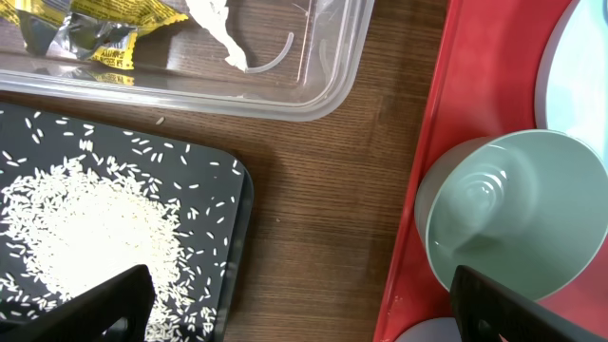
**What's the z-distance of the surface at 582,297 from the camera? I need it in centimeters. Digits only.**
26.9

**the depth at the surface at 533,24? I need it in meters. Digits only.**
0.207

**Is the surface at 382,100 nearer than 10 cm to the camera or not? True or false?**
false

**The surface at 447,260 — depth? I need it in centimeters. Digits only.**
22.9

